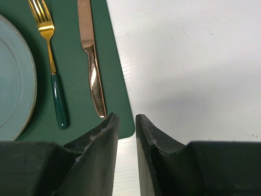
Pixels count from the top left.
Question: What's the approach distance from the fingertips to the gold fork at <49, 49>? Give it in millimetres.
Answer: Projected onto the approach axis, the distance from the fingertips to the gold fork at <49, 49> comes to 117 millimetres.

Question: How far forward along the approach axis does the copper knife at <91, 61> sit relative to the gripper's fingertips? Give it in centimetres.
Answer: Measured along the approach axis, the fingertips are short of the copper knife at <91, 61> by 10.2 centimetres.

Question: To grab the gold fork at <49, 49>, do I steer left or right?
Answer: With the gripper as reference, the gold fork at <49, 49> sits to the left.

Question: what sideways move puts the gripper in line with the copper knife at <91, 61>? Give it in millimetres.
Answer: The left-right offset of the copper knife at <91, 61> with respect to the end effector is 51 millimetres to the left.

